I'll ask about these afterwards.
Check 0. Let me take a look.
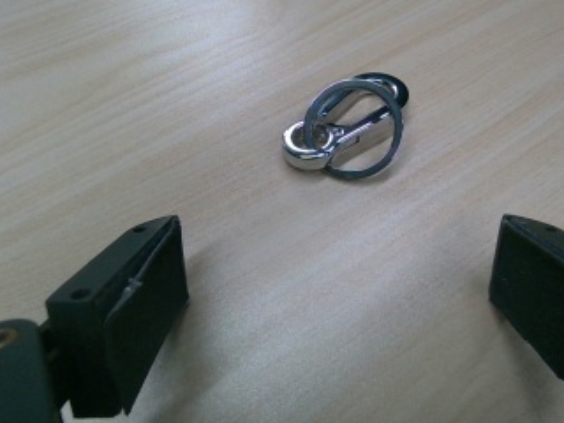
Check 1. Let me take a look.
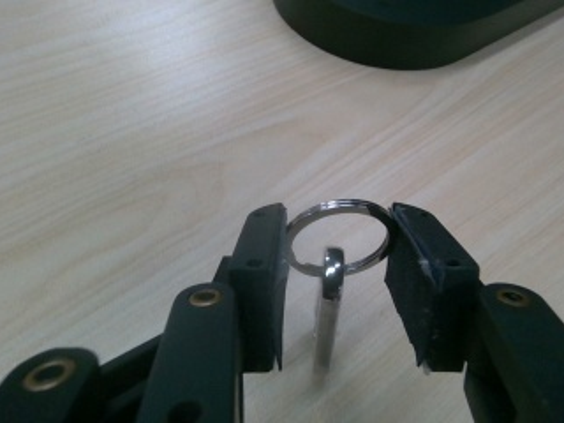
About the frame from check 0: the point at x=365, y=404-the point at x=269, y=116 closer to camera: point at x=365, y=404
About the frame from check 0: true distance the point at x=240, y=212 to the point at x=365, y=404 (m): 0.062
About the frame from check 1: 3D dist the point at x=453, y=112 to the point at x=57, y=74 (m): 0.214
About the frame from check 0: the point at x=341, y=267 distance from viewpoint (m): 0.108
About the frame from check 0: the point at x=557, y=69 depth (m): 0.141
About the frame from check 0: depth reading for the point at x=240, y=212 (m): 0.117
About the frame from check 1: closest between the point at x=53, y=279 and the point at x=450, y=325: point at x=450, y=325
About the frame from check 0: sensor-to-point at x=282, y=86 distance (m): 0.141
